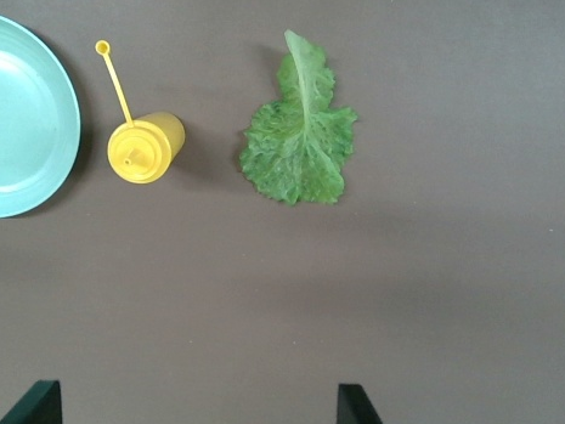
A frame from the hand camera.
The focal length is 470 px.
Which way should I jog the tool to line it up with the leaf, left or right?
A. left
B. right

B

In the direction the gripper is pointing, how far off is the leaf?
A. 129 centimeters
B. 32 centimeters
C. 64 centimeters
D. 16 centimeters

B

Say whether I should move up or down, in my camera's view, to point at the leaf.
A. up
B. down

A

